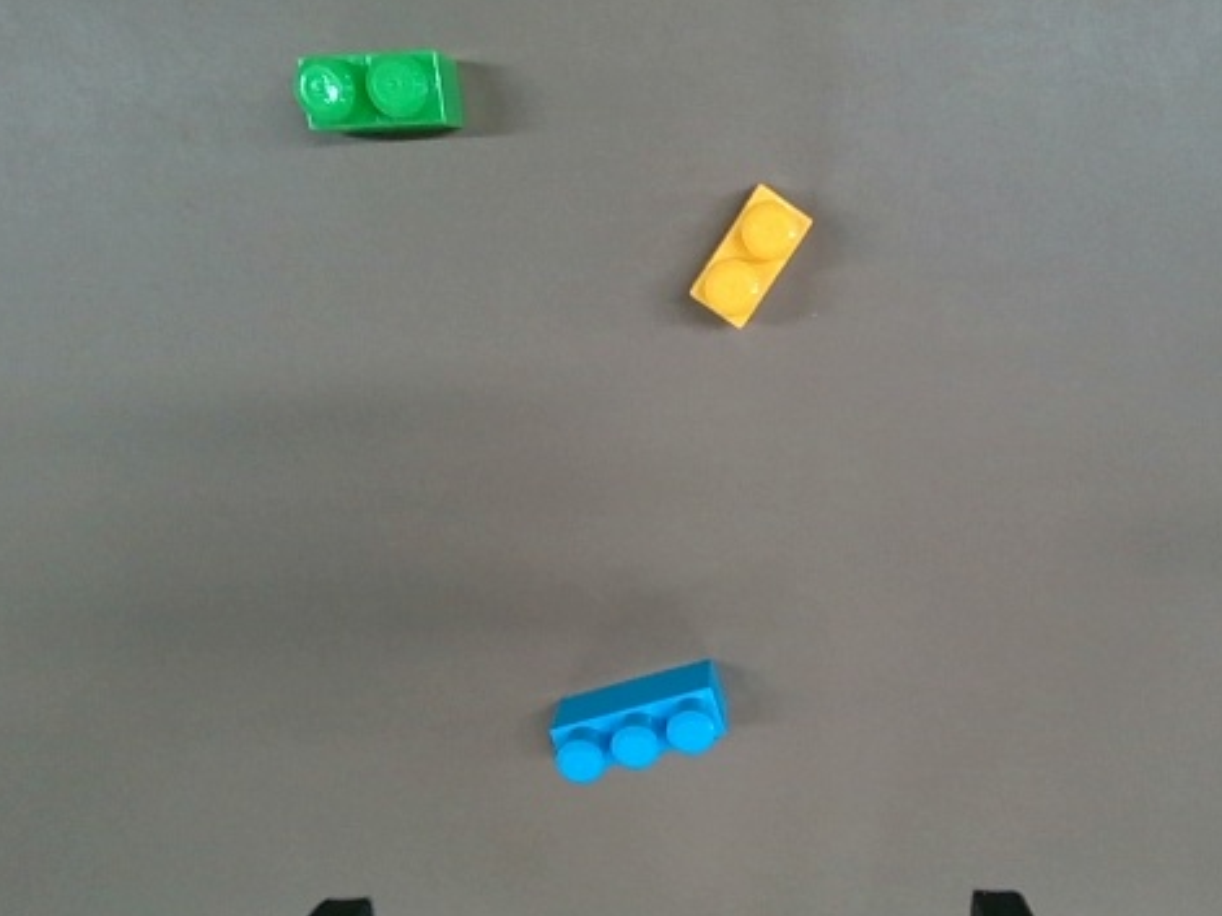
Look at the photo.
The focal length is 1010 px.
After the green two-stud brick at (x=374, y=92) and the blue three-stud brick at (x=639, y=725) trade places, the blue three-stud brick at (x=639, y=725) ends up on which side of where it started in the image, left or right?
Left.
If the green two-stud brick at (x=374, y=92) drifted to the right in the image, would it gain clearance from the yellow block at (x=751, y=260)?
No.
